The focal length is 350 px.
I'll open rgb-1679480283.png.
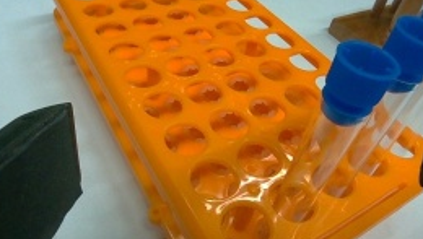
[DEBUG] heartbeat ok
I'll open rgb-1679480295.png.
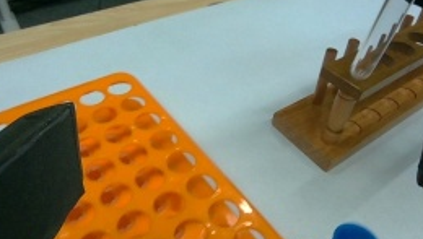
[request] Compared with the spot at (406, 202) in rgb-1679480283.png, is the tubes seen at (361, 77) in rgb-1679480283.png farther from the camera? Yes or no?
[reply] no
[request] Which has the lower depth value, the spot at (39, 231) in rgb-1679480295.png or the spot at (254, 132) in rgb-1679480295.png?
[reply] the spot at (39, 231) in rgb-1679480295.png
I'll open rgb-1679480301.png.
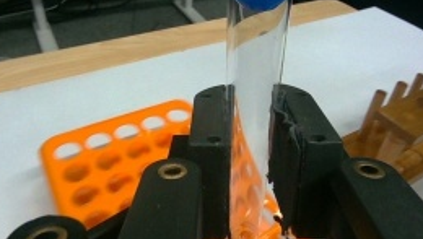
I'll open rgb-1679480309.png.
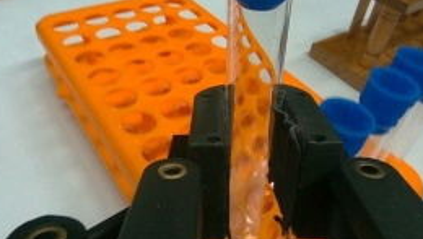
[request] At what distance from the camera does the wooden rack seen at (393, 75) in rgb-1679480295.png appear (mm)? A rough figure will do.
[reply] 250 mm
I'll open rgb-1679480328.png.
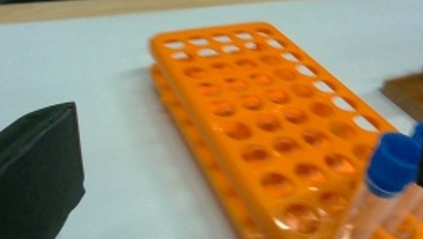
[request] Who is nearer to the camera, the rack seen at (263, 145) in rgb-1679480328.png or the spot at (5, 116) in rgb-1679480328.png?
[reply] the rack seen at (263, 145) in rgb-1679480328.png
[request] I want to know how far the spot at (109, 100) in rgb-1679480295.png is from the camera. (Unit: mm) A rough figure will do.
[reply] 267 mm
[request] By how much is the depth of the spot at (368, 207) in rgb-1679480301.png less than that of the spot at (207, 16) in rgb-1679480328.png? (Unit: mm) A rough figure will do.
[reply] 387 mm
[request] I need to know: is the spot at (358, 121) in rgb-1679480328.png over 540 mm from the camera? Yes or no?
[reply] no
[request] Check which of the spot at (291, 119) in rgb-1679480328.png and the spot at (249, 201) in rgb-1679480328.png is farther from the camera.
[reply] the spot at (291, 119) in rgb-1679480328.png
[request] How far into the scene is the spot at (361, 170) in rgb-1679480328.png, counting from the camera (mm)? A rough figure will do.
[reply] 207 mm
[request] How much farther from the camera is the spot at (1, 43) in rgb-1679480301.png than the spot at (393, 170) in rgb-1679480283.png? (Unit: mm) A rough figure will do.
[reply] 1443 mm
